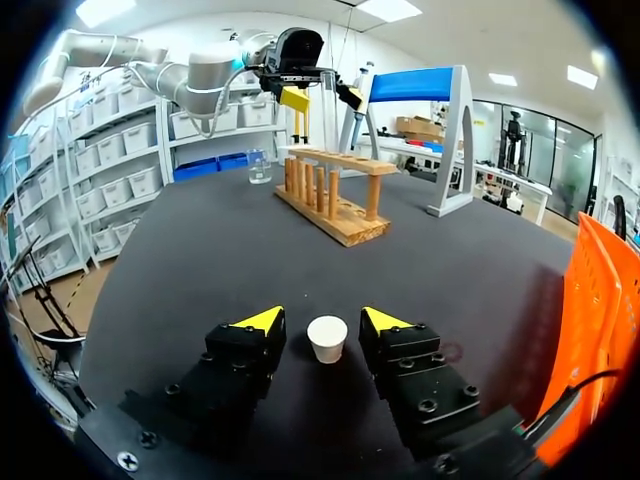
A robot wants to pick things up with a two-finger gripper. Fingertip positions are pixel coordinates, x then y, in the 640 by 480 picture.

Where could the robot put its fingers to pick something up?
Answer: [[291, 348], [363, 347]]

